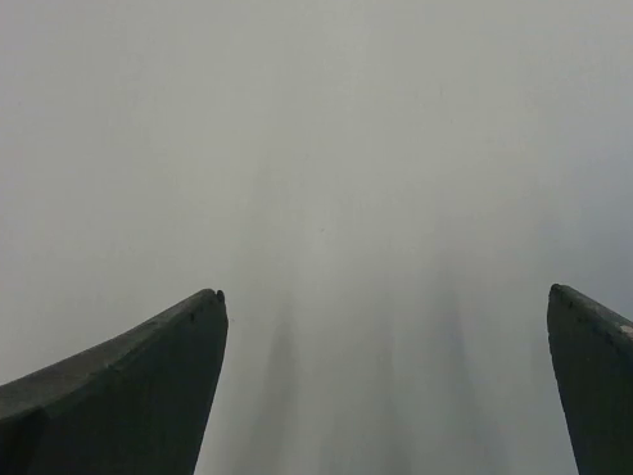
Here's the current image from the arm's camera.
camera to the spot at pixel (x=584, y=63) distance pls
I need it in inches. A rough figure will do.
That's 10 inches.
Report the depth value at the spot at pixel (x=401, y=470). I need it in inches. A rough figure will do.
I'd say 7 inches.
Identify the one closer to the camera: the spot at pixel (x=103, y=299) or the spot at pixel (x=326, y=59).
The nearer one is the spot at pixel (x=103, y=299).
How much distance separates the camera from the spot at pixel (x=348, y=132) in inches? A rough figure will do.
About 10 inches.
I want to know how far the spot at pixel (x=489, y=25) is from the camera. I need it in inches. A rough figure will do.
I'd say 10 inches.
